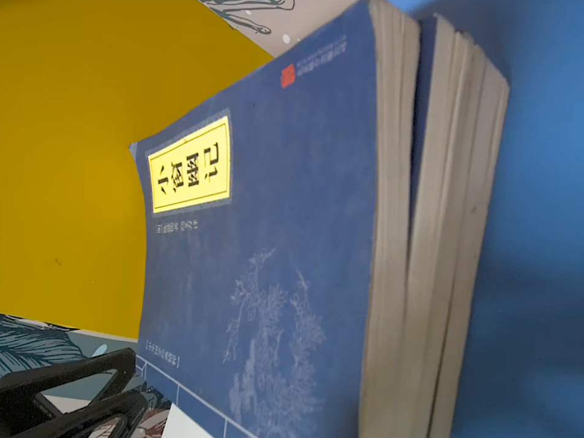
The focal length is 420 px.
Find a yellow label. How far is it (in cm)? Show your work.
Position in the image: (190, 166)
Edge pixels: (184, 137), (199, 204)
Span in pixels = √((199 − 184)² + (204 − 137)²) = 69 px
Real span ≈ 3.3 cm
Distance from the camera = focal length × real span / span in pixels = 420 × 3.3 / 69 = 20.1 cm
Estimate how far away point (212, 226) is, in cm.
17.6
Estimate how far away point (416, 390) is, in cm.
11.2
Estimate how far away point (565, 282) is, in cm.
11.5
